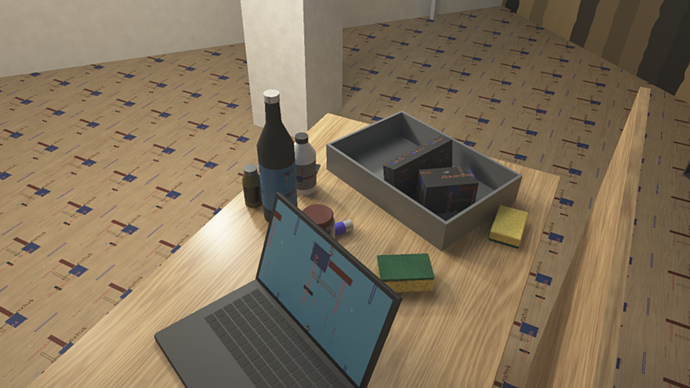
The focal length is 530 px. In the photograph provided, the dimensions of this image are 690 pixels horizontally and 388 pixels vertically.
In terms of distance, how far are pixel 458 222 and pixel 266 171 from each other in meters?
0.407

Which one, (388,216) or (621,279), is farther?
(388,216)

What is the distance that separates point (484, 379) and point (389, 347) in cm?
16.3

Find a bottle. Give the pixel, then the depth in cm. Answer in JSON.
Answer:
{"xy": [305, 165], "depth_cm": 118.7}

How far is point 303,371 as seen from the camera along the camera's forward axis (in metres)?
0.858

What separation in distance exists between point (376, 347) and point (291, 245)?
0.237m

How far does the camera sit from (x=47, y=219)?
2378 millimetres

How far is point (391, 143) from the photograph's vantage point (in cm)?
141.5

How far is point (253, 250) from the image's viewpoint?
3.583ft

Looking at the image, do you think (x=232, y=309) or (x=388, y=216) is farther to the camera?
(x=388, y=216)

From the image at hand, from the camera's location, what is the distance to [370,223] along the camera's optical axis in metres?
1.164

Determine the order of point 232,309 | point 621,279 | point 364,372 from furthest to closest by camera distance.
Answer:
point 232,309
point 364,372
point 621,279

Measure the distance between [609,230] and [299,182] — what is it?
652 millimetres

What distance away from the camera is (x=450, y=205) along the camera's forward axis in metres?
1.179

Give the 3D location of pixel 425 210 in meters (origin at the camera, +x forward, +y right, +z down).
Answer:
(1.085, 0.165, 0.034)

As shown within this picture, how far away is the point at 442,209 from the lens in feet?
3.880

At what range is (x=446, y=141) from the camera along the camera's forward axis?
4.117 feet

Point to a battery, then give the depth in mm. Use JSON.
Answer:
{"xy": [343, 227], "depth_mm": 1120}

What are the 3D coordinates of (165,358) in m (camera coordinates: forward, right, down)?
(0.888, -0.301, 0.276)
